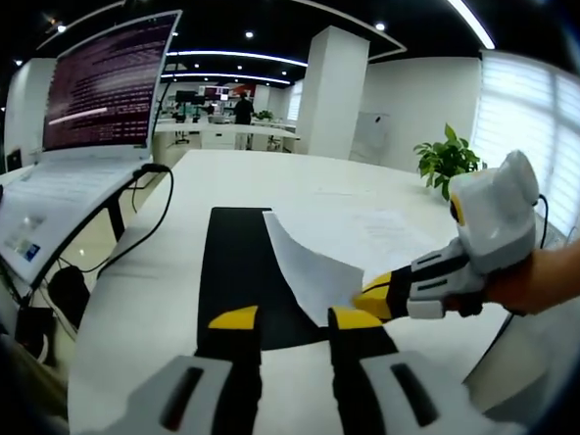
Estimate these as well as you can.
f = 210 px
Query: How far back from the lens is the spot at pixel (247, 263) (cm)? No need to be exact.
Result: 29cm.
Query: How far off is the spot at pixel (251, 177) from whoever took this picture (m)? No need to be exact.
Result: I'd say 0.64m.
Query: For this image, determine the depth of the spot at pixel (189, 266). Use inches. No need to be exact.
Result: Maybe 10in.
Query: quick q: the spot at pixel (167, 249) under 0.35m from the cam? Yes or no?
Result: Yes.
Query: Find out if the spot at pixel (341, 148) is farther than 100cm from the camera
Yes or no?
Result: Yes.
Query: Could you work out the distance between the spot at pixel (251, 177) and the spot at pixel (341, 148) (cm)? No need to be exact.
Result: Approximately 270cm.
